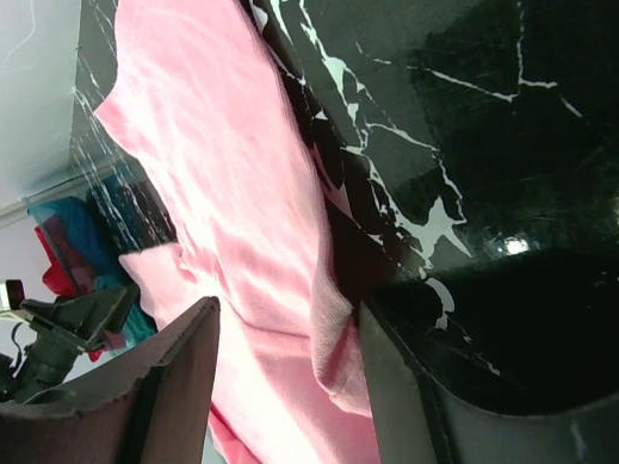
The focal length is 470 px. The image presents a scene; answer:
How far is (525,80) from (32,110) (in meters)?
0.423

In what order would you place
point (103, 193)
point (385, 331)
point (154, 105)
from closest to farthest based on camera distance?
point (385, 331) < point (154, 105) < point (103, 193)

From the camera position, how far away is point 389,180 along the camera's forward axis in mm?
115

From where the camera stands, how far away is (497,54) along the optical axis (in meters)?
0.078

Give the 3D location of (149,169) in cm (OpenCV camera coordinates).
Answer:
(-9.8, -3.8, 28.2)

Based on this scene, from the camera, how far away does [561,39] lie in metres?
0.069

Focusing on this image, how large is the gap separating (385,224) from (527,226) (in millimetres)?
41

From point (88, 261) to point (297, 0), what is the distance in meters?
0.677

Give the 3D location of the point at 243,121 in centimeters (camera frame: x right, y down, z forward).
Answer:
(-2.2, -3.7, 15.6)

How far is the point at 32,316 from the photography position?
57.6cm

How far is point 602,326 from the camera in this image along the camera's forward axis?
8.5 centimetres

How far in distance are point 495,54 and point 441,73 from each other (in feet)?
0.039

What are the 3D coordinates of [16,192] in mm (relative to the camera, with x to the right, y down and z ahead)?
(-464, -62, 720)

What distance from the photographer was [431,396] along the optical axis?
76mm

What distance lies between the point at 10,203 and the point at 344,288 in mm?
834

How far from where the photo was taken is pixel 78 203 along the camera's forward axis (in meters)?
0.710

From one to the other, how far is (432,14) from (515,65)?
1.8 cm

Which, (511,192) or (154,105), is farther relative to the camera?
(154,105)

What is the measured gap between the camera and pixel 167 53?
0.180 m

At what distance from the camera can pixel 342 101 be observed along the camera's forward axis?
0.116 m

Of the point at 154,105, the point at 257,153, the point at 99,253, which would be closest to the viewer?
the point at 257,153

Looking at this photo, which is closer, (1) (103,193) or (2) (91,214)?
(1) (103,193)

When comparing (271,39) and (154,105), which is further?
(154,105)
